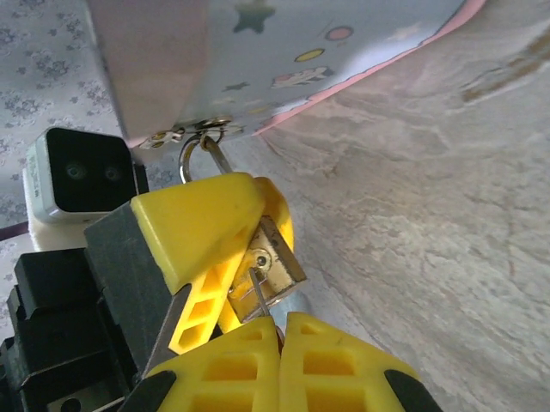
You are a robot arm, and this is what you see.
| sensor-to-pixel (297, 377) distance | 6.2 cm |
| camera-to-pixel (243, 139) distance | 23.8 cm |
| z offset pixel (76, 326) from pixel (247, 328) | 3.8 cm |
